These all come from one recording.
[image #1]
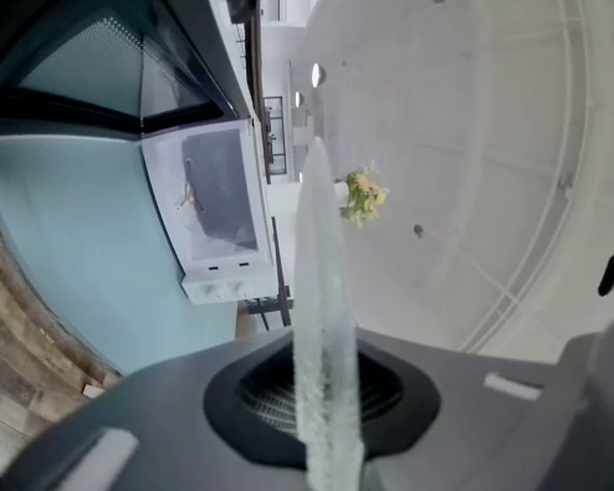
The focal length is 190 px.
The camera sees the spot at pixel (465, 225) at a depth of 2.19 meters.
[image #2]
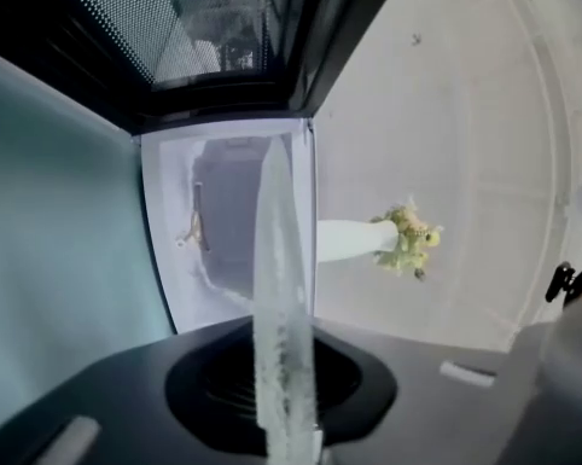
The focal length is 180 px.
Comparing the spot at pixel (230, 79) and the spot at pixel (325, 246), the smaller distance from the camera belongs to the spot at pixel (230, 79).
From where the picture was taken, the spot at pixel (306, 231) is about 0.25 meters away.
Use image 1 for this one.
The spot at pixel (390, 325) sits 2.97 meters from the camera.
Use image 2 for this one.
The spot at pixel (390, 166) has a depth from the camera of 3.28 meters.
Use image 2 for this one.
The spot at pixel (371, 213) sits 4.02 meters from the camera.
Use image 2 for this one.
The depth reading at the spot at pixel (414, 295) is 2.89 meters.
